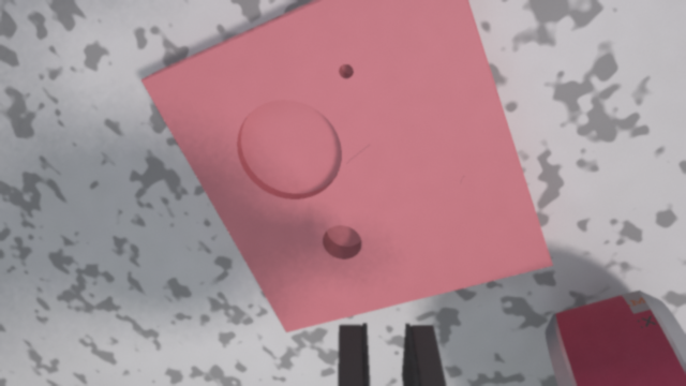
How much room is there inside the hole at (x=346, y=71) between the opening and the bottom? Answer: 0.6 cm
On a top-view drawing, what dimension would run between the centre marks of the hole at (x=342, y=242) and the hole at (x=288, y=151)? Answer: 3.6 cm
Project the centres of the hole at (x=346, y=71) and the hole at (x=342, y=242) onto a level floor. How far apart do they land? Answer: 5.8 cm
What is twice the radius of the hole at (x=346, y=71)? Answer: 0.4 cm
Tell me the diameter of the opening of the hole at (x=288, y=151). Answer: 3.4 cm
